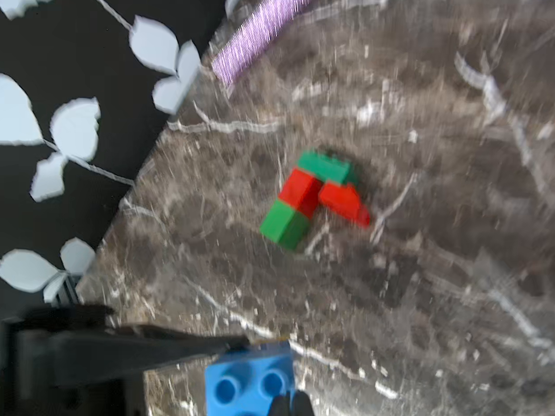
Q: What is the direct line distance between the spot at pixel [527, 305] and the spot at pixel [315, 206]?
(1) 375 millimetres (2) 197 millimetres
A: (2)
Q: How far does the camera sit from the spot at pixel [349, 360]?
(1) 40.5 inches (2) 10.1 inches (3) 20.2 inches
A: (2)
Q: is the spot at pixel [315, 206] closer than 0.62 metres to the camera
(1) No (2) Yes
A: (2)
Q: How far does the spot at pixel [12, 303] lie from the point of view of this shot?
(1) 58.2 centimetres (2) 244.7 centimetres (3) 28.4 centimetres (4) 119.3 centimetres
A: (1)
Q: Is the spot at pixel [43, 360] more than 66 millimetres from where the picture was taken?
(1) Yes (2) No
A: (1)
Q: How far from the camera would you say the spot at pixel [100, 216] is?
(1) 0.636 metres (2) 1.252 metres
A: (1)
